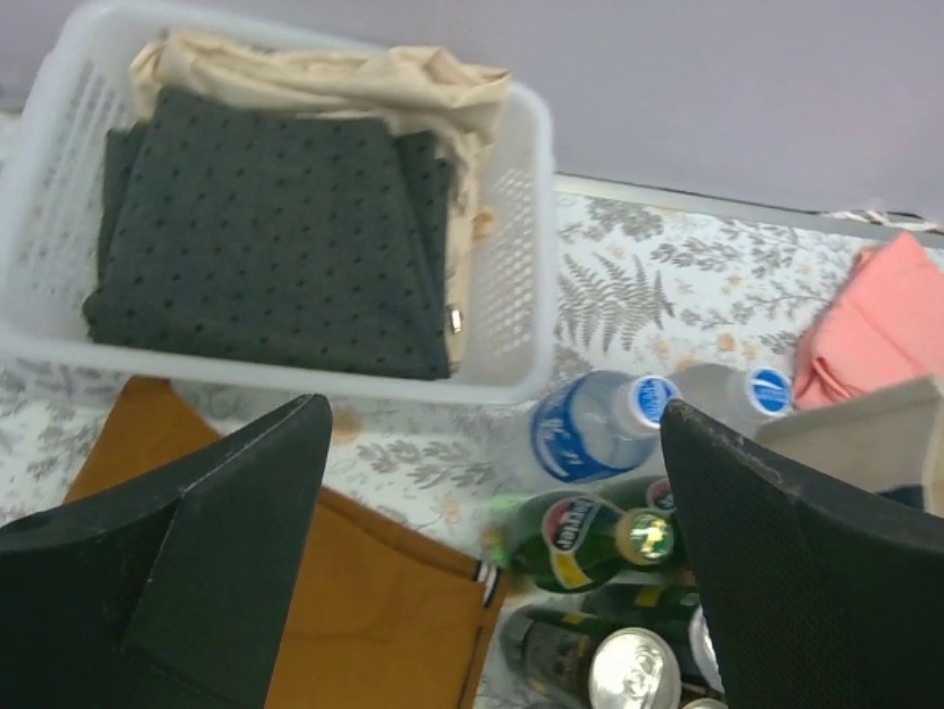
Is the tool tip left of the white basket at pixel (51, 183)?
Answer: Nope.
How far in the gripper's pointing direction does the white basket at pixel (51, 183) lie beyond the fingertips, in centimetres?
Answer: 23.5cm along the approach axis.
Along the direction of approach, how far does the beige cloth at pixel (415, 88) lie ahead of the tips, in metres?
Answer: Roughly 0.343m.
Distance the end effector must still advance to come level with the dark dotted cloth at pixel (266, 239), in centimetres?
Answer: 25.6cm in the pointing direction.
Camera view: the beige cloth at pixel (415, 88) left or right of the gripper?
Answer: Left!
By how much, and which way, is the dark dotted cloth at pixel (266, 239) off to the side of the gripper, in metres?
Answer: Approximately 0.166m to the left.
